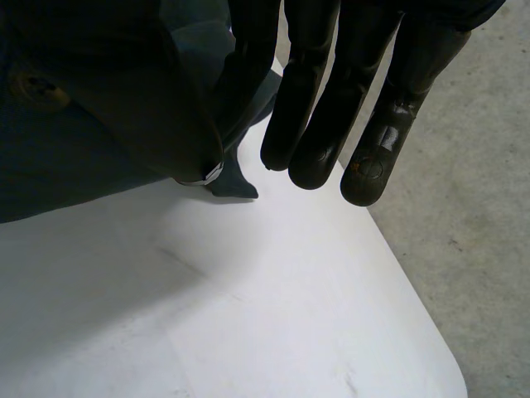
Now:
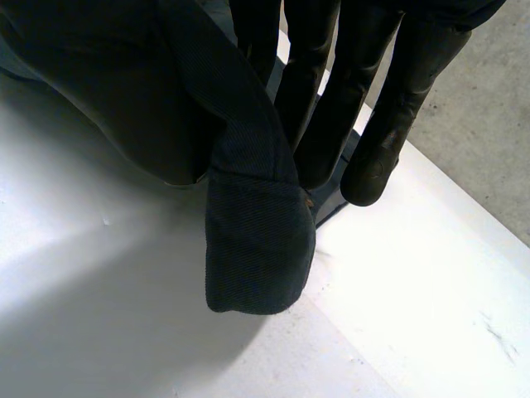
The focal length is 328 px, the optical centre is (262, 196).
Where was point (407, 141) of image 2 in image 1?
hidden
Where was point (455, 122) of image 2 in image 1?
[396, 177]
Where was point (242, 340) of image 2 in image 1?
[48, 348]
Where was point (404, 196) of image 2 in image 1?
[320, 234]
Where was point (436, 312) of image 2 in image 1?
[299, 356]
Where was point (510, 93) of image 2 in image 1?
[447, 166]
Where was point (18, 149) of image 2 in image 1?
out of view
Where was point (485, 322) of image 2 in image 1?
[347, 375]
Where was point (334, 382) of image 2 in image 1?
out of view
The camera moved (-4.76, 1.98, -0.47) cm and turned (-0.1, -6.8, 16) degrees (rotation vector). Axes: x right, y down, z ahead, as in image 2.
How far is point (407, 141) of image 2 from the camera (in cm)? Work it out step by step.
Match in image 1: hidden, so can't triangulate
Depth ≈ 65.3 cm
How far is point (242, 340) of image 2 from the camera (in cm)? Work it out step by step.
Match in image 1: (48, 348)
Lens distortion: small
Without the rotation = (48, 348) rotated by (0.1, 6.8, -16) degrees = (145, 383)
Parallax in x = 145 − 242 = -97 px
Pixels from centre = 145 − 262 = -117 px
Depth = (focal length × move right − pixels from centre × move ahead) ÷ parallax = (328 × (-4.76) − (-117) × (-0.47)) ÷ (-97) = (-1561.28 − 54.99) ÷ (-97) = -1616.27 ÷ (-97) = 16.7 cm
